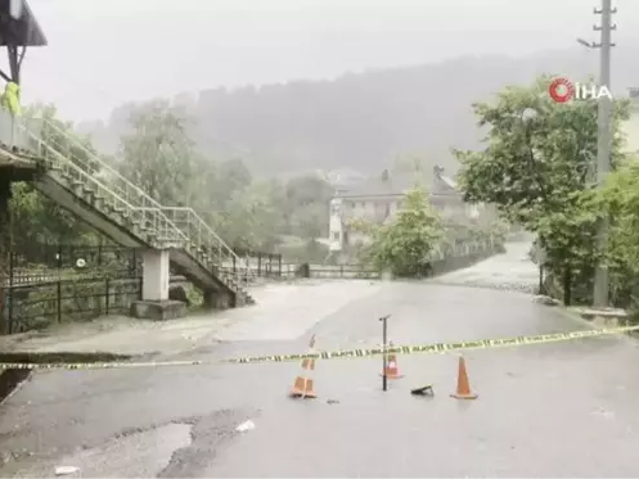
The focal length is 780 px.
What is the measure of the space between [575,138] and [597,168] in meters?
4.94

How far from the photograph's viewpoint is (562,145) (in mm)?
27841

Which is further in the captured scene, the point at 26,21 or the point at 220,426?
the point at 26,21

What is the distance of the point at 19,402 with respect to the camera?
11.0 metres

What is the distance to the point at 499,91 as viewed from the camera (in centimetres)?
2915

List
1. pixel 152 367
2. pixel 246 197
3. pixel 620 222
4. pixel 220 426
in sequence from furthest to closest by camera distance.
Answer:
1. pixel 246 197
2. pixel 620 222
3. pixel 152 367
4. pixel 220 426

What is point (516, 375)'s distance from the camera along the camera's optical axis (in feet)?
42.8

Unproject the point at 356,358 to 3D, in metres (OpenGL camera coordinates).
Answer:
(0.69, -2.22, -14.48)

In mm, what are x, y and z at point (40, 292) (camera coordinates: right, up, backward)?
(-7522, -1422, -20647)

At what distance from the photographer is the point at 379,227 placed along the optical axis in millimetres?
46336

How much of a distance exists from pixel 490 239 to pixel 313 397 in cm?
5371

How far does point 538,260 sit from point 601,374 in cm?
2067

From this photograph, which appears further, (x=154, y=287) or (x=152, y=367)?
(x=154, y=287)

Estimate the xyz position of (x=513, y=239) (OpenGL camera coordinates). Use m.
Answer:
(18.92, 0.00, -76.82)

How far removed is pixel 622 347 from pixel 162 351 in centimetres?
944

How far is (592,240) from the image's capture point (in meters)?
25.7

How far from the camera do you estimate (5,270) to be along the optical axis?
1853 centimetres

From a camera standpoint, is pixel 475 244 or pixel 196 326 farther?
pixel 475 244

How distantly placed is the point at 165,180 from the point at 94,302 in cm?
1859

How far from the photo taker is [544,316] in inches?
887

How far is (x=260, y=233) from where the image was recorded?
59012 millimetres

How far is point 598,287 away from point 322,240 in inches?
2272

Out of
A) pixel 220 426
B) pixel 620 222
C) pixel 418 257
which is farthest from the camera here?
pixel 418 257
